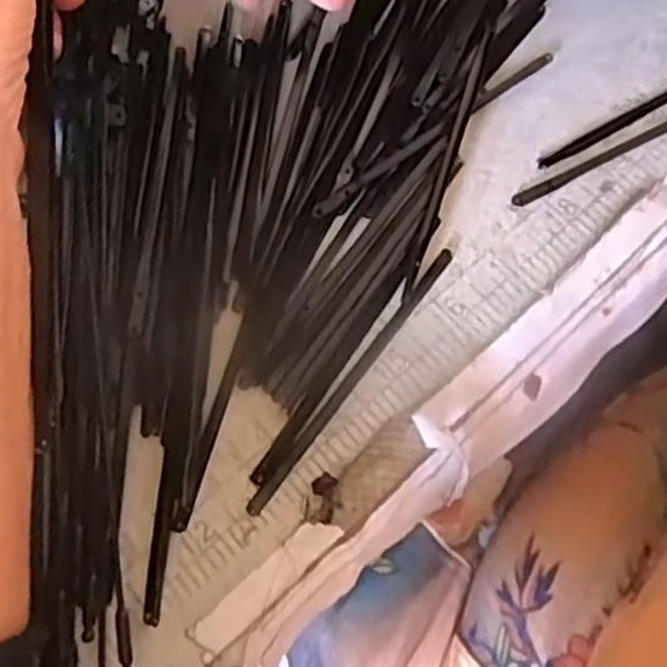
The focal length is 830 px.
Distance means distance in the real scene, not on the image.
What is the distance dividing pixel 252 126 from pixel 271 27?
40 mm

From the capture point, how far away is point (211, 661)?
0.786 feet

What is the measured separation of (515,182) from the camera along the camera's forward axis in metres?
0.28

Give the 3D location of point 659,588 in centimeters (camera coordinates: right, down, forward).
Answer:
(8.8, 6.8, 25.6)

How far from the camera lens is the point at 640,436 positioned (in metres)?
0.36

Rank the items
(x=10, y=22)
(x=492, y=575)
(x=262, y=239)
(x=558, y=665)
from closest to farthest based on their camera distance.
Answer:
1. (x=10, y=22)
2. (x=262, y=239)
3. (x=558, y=665)
4. (x=492, y=575)

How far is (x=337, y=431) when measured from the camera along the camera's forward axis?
0.26 m

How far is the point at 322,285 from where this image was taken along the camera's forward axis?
26.3cm

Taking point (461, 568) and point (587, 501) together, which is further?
point (461, 568)

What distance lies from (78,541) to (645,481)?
0.701ft

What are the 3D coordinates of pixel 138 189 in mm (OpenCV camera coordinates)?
(-63, -47, 259)

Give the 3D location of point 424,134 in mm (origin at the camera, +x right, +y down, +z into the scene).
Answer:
(29, -66, 272)

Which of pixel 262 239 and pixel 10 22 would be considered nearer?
pixel 10 22

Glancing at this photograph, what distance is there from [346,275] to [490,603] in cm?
16.3

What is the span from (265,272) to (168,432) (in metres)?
0.06

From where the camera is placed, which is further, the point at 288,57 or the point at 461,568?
the point at 461,568

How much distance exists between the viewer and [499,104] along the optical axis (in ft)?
0.92

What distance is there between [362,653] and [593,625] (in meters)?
0.11

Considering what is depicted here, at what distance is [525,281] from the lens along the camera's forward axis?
27.0 cm

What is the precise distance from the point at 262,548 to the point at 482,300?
101 mm

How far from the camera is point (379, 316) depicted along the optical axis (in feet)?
0.87

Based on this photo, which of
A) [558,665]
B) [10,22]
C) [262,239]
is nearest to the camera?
[10,22]

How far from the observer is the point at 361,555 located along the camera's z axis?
24.4cm
